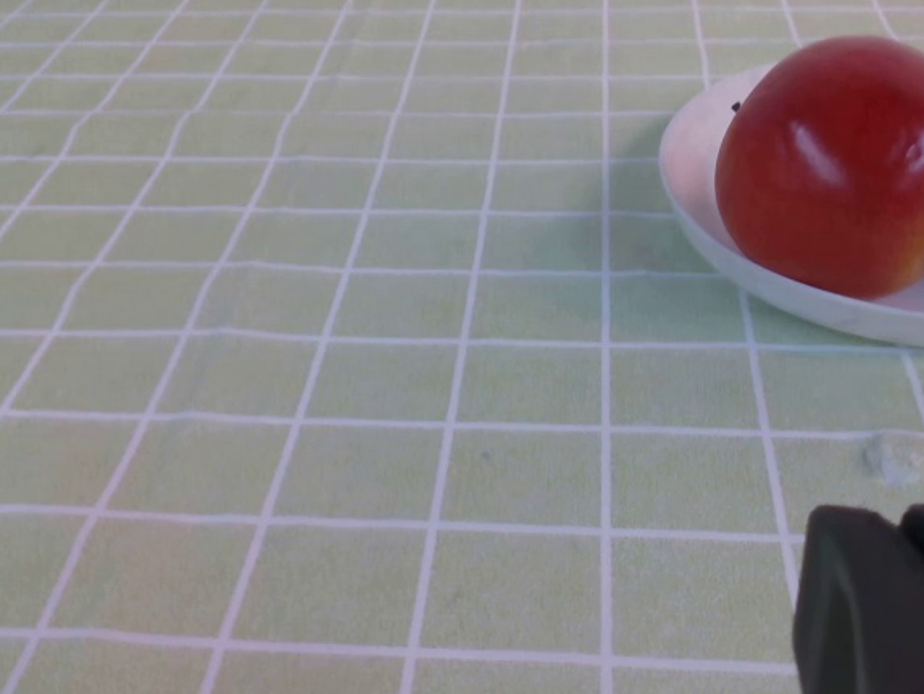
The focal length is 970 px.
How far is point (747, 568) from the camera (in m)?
0.257
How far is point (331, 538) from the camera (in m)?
0.270
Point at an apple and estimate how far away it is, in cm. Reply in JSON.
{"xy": [858, 150], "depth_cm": 28.4}
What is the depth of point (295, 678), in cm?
23.9
